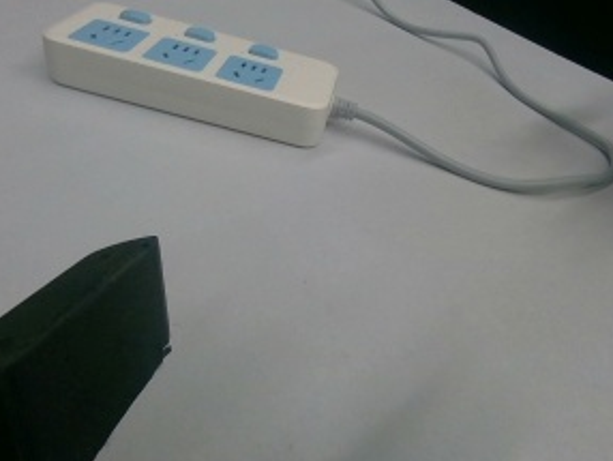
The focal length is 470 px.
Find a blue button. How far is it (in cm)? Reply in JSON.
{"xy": [133, 16], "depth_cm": 29.3}
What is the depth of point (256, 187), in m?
0.249
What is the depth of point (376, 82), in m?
0.384
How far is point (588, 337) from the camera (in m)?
0.227
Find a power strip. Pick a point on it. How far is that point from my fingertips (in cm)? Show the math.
Where the fingertips would meet: at (389, 252), depth ≈ 11.4 cm
Power strip: at (129, 54), depth ≈ 26.0 cm
Ahead = object depth − fingertip depth = 26.0 − 11.4 = 14.6 cm
Right of the fingertips ≈ -13.3 cm
Down from the fingertips ≈ -10.1 cm
Distance = √(ahead² + right² + down²) = √(14.6² + (-13.3)² + (-10.1)²) = 22.2 cm
